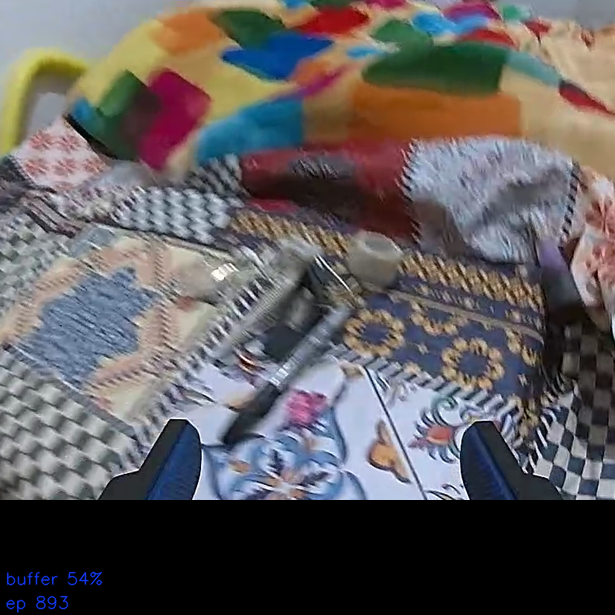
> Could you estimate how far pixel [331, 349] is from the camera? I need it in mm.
About 327 millimeters
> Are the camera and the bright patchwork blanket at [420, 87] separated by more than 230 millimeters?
Yes
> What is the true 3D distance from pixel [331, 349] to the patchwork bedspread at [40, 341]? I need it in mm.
About 257 millimeters
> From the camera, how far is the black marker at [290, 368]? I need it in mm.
About 319 millimeters
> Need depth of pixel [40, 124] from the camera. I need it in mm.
About 1316 millimeters
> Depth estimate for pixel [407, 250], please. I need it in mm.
About 392 millimeters
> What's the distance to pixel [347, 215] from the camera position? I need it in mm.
About 500 millimeters
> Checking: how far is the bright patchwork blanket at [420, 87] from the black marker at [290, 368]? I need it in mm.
About 331 millimeters
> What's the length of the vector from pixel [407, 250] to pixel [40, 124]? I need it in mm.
About 1352 millimeters
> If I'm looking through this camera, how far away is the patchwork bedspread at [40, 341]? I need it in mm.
About 378 millimeters
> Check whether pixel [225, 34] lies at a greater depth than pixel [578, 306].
Yes
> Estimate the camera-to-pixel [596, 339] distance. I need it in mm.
About 326 millimeters
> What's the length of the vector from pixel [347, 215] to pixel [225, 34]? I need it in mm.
About 468 millimeters
